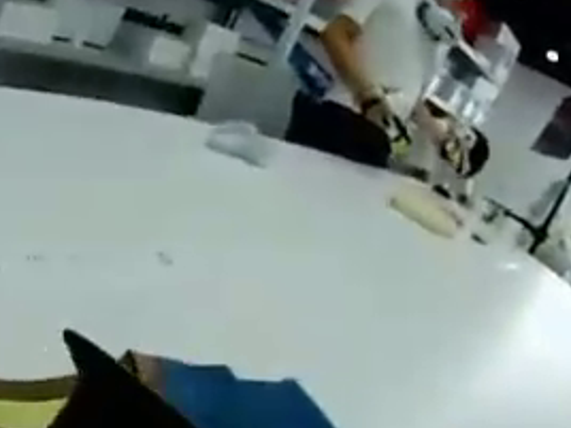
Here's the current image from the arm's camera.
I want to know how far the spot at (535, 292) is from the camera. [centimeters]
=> about 106.5 cm
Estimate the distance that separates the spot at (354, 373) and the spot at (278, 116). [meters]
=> about 1.926 m
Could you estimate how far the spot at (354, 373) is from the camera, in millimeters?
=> about 377 mm
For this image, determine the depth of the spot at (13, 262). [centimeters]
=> about 30.7 cm
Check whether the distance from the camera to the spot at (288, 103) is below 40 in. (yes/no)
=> no
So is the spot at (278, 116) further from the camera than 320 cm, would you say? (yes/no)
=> no
